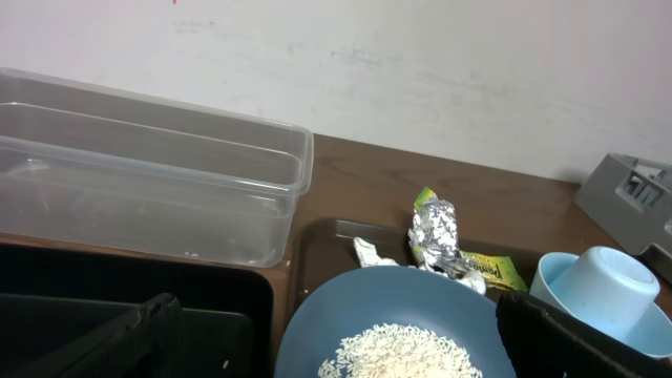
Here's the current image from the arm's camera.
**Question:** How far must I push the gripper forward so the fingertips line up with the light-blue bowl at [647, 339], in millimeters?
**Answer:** 145 mm.

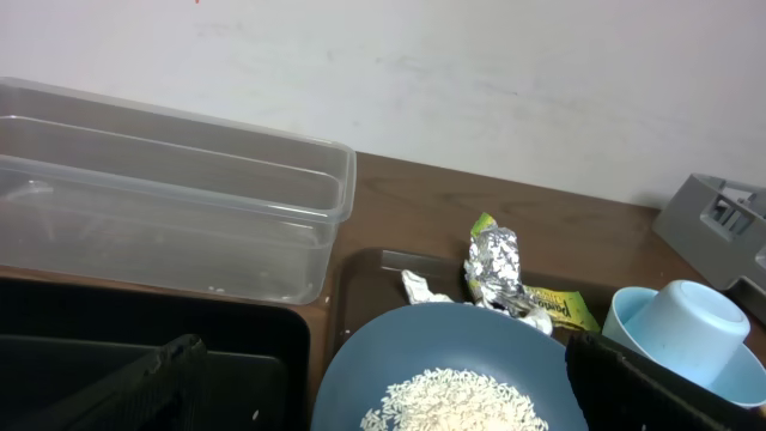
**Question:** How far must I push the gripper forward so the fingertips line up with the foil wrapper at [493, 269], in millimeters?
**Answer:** 233 mm.

